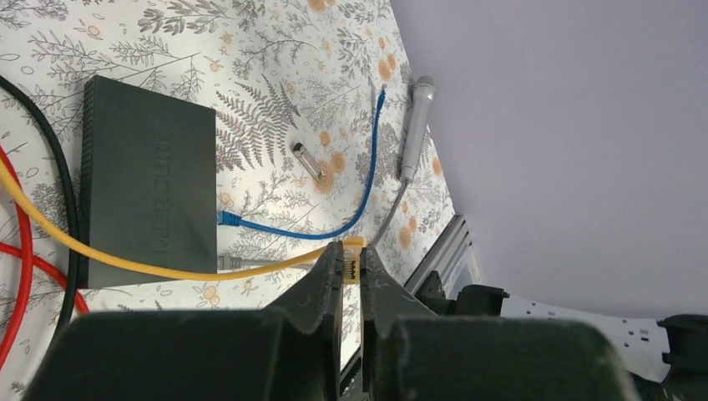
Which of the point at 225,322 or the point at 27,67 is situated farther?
the point at 27,67

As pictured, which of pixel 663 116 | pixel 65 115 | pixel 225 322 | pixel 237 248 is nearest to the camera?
pixel 225 322

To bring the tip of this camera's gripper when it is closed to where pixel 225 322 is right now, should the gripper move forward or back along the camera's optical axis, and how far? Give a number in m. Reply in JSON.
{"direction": "back", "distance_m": 0.115}

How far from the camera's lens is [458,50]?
70.1cm

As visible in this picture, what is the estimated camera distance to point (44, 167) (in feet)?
0.842

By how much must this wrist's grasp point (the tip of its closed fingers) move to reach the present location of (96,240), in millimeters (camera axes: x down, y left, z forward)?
(7, 184, 105)

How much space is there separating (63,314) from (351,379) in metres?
0.345

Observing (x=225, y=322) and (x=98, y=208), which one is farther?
(x=98, y=208)

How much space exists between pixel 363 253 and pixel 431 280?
1.916 feet

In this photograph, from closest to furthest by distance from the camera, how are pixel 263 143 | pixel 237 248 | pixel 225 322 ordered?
pixel 225 322 → pixel 237 248 → pixel 263 143

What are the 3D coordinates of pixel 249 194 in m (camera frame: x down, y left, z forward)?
(-0.011, 0.116, 0.392)

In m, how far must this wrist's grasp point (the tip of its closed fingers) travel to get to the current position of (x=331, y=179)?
0.361

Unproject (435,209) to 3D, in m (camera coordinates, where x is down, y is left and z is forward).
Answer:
(0.010, -0.166, 0.749)

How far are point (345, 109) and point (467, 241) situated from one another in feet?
1.572

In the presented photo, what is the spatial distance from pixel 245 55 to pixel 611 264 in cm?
78.4

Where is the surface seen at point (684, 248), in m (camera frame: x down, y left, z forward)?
(0.081, -0.599, 0.648)

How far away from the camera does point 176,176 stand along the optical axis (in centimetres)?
30.6

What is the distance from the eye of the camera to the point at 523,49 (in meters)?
0.647

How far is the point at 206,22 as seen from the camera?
0.376 meters

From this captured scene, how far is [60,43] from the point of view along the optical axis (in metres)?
0.274

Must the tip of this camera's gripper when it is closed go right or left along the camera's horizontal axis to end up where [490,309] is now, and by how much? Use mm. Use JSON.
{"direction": "right", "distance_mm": 206}

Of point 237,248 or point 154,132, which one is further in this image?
point 237,248

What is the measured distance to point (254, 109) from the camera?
412mm

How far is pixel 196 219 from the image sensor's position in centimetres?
31.6

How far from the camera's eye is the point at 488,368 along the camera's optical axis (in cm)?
3.1

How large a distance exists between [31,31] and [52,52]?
0.053 feet

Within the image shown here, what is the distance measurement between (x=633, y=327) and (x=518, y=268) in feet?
1.265
